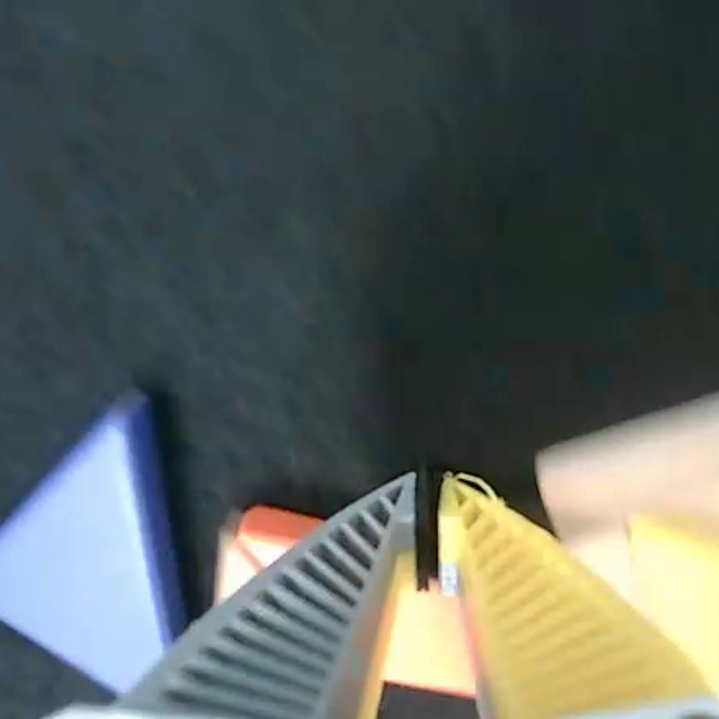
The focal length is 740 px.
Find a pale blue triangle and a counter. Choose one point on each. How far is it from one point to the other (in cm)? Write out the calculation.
Pale blue triangle: at (82, 548), depth ≈ 11.2 cm
Counter: at (451, 196), depth ≈ 9.2 cm
Difference in the image plane ≈ 7.3 cm
Depth difference = 11.2 - 9.2 = 2.0 cm
Distance = sqrt(difference in the image plane^2 + depth difference^2) = sqrt(7.3^2 + 2.0^2) = 7.6 cm
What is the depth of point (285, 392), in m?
0.10
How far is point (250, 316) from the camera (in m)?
0.10
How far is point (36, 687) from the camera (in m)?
0.13
